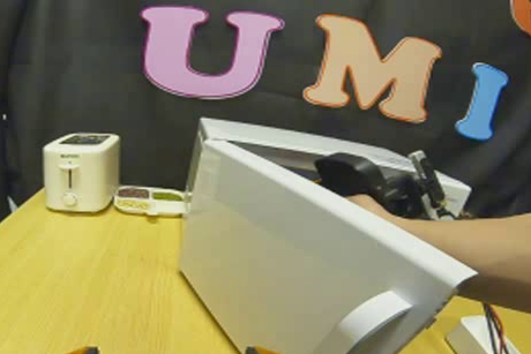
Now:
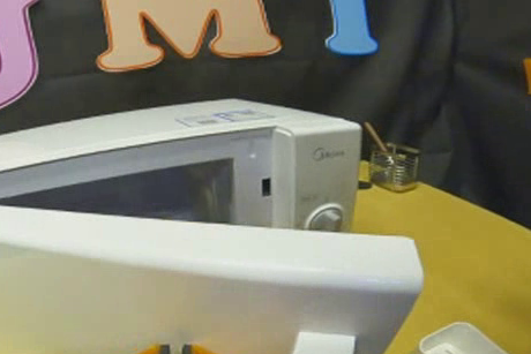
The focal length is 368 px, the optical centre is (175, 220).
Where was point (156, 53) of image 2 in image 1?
[344, 98]
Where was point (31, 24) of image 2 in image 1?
[268, 46]
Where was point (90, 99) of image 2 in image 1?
[279, 115]
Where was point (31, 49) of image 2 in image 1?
[260, 64]
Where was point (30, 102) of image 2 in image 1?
[236, 102]
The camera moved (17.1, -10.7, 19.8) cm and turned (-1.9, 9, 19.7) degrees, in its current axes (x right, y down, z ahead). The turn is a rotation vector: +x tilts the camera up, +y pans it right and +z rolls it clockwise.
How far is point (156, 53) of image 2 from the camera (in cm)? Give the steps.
In image 1: (344, 98)
Lens distortion: too large to triangulate
Depth ≈ 59.7 cm
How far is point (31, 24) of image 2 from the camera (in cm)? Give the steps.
In image 1: (268, 46)
Lens distortion: too large to triangulate
Depth ≈ 51.2 cm
